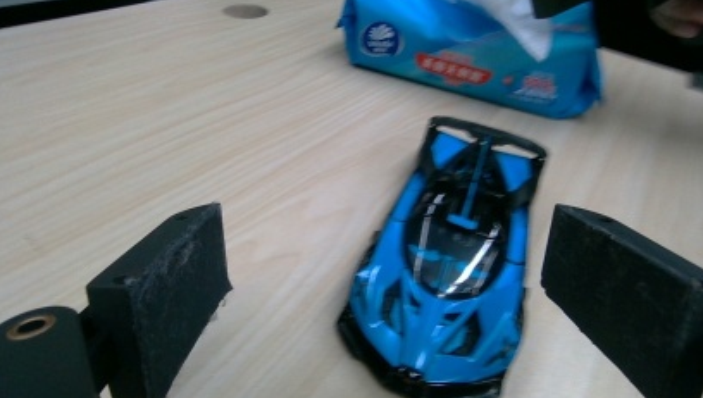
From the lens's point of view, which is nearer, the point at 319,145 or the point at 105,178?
the point at 105,178

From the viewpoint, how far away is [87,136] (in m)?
0.230

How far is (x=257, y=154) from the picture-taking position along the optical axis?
233 mm

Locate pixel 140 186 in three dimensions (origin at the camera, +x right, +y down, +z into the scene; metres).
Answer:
(-0.115, -0.007, 0.204)

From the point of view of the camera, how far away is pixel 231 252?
7.02 inches

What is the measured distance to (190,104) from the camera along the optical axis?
0.267 meters

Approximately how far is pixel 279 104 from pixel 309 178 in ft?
0.283

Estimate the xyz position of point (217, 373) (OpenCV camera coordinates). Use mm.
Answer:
(-50, 65, 139)

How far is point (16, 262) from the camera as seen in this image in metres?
0.164

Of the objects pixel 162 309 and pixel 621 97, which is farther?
pixel 621 97

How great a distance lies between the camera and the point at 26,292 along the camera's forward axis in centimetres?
15.4

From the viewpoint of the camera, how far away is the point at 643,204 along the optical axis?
232 mm

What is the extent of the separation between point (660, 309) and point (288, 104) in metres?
0.252

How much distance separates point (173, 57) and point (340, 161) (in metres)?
0.192

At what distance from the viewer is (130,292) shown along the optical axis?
59 millimetres

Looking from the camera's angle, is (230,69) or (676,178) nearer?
(676,178)

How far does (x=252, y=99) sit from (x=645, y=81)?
1.243 ft

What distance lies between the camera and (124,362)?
0.062 metres

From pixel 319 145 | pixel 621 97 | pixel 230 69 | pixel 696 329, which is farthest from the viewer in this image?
pixel 621 97

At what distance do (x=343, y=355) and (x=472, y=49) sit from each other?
24.0cm

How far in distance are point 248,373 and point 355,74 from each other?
255 millimetres

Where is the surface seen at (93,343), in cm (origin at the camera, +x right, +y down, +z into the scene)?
(-4.1, 2.3, 5.9)

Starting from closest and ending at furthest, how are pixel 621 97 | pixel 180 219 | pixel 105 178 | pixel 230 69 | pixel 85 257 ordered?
pixel 180 219 < pixel 85 257 < pixel 105 178 < pixel 230 69 < pixel 621 97
